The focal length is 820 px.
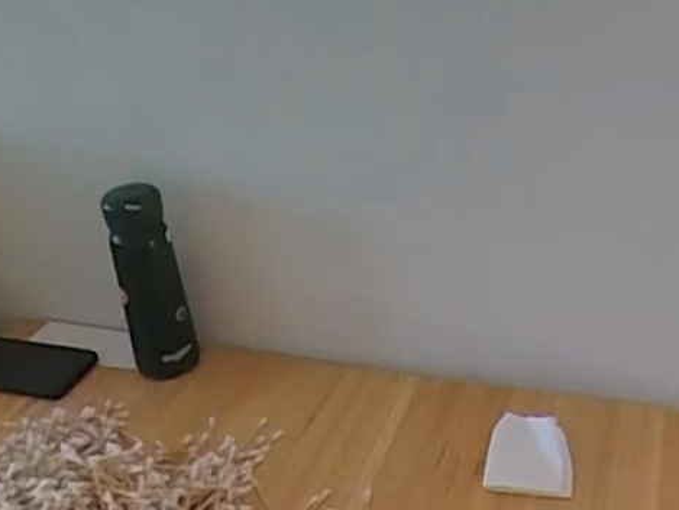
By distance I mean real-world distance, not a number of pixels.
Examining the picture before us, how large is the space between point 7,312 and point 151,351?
0.258 m

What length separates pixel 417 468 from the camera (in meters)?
0.648

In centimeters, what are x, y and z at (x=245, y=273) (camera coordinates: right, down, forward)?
(-9.0, 1.7, 78.5)

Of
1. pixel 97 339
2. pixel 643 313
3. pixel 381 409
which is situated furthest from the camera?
pixel 97 339

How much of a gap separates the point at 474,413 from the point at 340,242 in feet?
0.601

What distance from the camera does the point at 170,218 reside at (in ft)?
2.599

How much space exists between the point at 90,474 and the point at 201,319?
0.246 metres

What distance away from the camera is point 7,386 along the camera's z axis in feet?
2.657

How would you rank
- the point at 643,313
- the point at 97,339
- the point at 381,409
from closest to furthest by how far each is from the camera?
1. the point at 643,313
2. the point at 381,409
3. the point at 97,339

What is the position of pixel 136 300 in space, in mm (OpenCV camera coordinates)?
(-190, 43, 768)

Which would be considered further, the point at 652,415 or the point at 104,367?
the point at 104,367

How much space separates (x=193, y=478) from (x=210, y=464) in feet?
0.063

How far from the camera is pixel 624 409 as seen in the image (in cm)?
65.6

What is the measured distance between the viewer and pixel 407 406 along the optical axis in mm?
694

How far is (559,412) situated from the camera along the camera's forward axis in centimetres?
65.7

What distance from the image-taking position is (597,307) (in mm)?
609

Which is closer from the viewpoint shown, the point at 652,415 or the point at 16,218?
the point at 652,415

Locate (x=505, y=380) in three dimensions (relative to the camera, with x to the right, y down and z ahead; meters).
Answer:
(0.144, 0.108, 0.709)

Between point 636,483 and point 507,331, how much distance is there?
150mm

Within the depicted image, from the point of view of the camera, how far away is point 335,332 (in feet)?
2.488

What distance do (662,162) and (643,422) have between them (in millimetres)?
270

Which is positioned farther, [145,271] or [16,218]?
[16,218]

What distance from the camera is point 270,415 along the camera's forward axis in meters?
0.736
